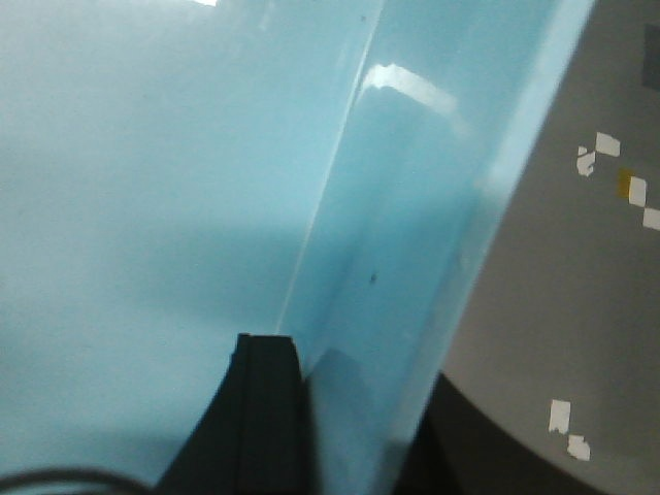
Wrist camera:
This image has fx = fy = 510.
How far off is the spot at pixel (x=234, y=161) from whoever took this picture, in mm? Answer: 161 mm.
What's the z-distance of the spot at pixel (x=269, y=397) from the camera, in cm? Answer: 9 cm.
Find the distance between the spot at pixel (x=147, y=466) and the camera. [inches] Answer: 7 in.
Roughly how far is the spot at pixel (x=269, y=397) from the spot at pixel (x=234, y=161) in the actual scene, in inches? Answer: 4 in.
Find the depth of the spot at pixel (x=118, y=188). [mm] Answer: 158 mm.
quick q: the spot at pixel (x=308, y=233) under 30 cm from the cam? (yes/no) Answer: Yes.
